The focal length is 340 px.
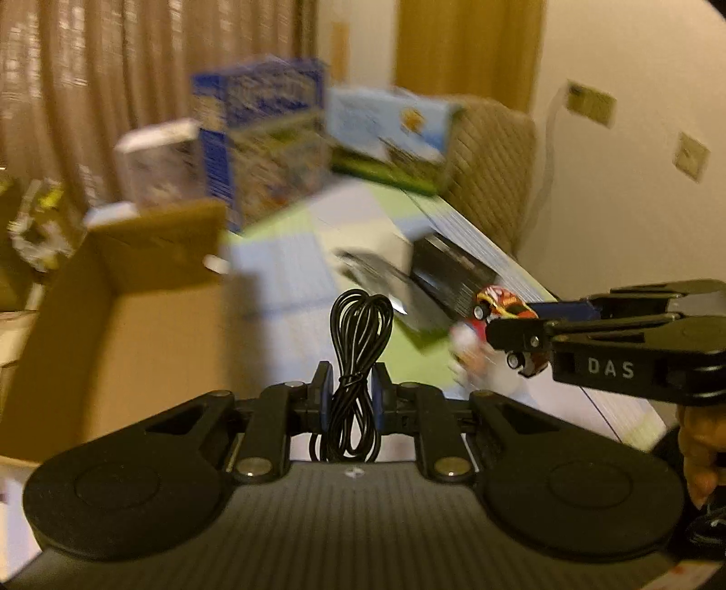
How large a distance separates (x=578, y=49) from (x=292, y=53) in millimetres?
1131

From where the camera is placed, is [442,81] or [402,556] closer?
[402,556]

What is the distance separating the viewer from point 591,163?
2.418 ft

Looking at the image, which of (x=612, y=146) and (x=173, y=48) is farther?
(x=173, y=48)

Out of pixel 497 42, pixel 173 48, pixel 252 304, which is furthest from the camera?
pixel 173 48

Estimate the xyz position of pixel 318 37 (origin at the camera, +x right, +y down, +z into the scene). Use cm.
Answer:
(-15.3, -106.9, 115.9)

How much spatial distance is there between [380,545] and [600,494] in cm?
4.2

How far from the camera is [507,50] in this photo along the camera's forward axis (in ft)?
2.401

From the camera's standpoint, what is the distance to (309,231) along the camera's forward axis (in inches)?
22.82

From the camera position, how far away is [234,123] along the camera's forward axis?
448 millimetres

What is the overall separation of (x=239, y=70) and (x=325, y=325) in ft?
1.278

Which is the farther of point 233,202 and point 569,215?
point 569,215

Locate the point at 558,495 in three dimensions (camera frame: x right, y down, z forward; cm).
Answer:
(3.7, 3.8, 4.5)

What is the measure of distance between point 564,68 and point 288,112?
0.828m

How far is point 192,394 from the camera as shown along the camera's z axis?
32.4 cm

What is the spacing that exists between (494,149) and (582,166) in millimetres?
273

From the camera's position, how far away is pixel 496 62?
752 millimetres

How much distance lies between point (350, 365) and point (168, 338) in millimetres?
337

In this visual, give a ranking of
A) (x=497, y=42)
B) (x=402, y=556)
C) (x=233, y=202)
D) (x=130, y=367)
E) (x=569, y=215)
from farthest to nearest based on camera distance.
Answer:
(x=569, y=215), (x=497, y=42), (x=233, y=202), (x=130, y=367), (x=402, y=556)

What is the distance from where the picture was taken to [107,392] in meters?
0.306

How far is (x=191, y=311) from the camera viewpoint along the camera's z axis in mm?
418

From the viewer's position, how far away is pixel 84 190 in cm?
123.9

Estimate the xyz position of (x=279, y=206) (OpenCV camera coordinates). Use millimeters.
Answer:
(-140, -151, 612)
